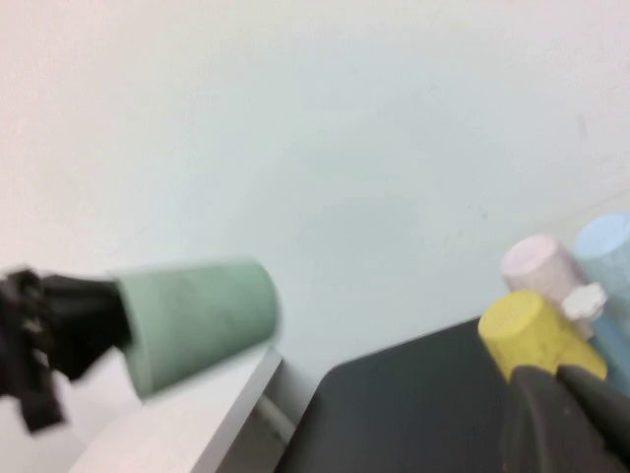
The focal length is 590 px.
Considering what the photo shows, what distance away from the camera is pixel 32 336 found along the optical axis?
1.070 ft

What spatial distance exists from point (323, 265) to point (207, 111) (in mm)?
213

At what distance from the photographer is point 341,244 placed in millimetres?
656

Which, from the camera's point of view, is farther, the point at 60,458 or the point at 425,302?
the point at 60,458

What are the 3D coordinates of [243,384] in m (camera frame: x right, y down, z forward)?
(-0.078, 0.175, 0.733)

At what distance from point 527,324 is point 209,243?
1.454 ft

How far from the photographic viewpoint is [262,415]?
2.536ft

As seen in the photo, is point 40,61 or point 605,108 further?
point 40,61

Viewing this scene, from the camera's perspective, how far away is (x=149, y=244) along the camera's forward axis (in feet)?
2.570

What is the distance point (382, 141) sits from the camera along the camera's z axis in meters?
0.563

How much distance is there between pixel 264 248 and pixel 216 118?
0.165 m

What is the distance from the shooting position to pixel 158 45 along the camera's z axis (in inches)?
23.89

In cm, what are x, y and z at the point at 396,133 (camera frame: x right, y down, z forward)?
(8.3, -10.2, 55.4)

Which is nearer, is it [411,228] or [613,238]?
[613,238]

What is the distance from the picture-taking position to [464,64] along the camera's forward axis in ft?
1.631

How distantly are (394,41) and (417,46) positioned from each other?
2.1 centimetres

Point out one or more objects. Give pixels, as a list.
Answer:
- cup (198, 319)

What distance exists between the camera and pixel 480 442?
502 mm
